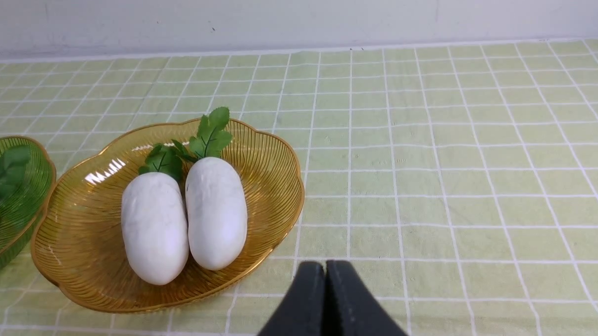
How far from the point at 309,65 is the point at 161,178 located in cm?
32.7

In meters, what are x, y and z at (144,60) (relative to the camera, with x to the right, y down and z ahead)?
(-0.248, -0.174, 0.738)

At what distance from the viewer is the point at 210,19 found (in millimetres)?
713

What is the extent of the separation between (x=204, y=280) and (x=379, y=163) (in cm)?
22.7

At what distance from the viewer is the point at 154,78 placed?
0.689 meters

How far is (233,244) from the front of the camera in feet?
1.255

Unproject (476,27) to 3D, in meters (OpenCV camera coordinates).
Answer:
(0.266, -0.210, 0.673)

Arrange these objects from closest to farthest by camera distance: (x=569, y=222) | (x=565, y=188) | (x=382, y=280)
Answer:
(x=382, y=280) → (x=569, y=222) → (x=565, y=188)

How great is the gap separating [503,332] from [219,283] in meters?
0.229

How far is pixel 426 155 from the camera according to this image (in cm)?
49.6

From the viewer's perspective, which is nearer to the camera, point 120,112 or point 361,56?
point 120,112

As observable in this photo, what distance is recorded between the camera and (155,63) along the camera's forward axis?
2.379 ft

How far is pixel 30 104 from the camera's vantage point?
0.666 metres

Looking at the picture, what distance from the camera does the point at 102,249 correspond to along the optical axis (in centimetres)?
43.2

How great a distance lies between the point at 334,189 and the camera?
1.547ft

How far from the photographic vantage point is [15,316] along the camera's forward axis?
0.389 m

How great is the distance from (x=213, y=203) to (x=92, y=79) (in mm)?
425

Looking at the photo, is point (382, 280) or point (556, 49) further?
point (556, 49)

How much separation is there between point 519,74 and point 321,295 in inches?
23.75

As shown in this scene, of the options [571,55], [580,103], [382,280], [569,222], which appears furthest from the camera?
[571,55]

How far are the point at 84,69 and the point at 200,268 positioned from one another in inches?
19.15

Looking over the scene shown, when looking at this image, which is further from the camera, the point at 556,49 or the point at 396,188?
the point at 556,49

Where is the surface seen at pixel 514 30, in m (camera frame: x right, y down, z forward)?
(0.322, -0.205, 0.670)
